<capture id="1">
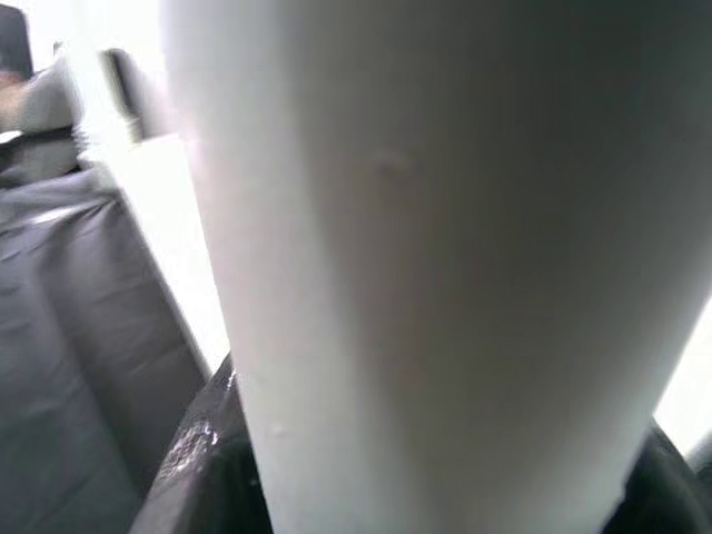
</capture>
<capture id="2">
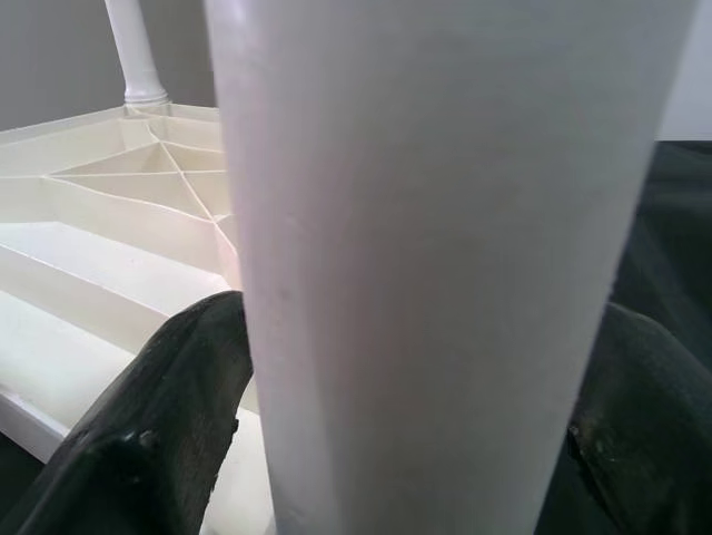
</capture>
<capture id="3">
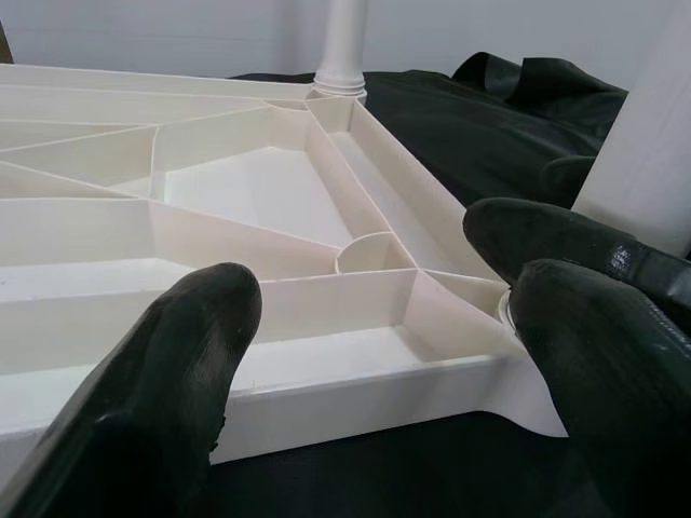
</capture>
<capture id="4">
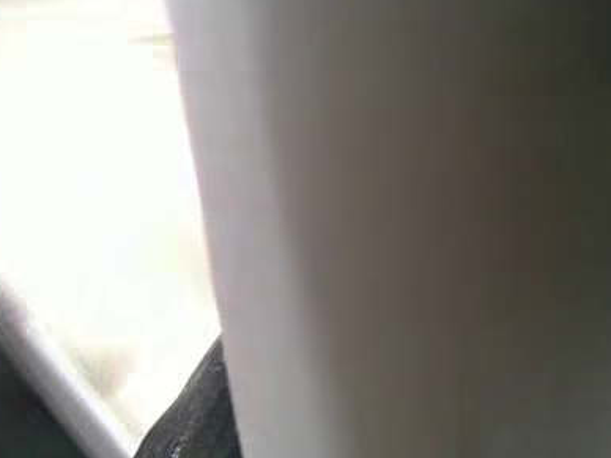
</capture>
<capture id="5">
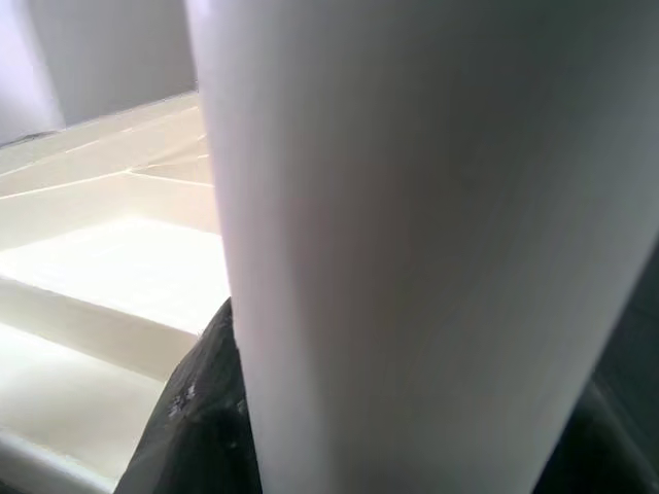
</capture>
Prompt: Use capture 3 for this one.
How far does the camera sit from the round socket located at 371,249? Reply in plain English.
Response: About 7.9 inches from the camera.

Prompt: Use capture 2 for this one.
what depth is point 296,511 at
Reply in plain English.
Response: The camera is 2.9 inches from point 296,511.

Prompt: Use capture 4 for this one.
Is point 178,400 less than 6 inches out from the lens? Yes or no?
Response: yes

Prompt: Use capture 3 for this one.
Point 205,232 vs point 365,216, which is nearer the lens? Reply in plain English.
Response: Point 205,232 is nearer the lens.

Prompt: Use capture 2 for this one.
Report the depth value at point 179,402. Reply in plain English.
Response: It's roughly 2.5 inches from the lens.

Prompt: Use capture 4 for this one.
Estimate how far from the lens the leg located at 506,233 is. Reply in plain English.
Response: Somewhere near 1.4 inches.

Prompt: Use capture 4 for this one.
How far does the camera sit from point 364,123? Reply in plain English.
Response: Looks like 1.5 inches.

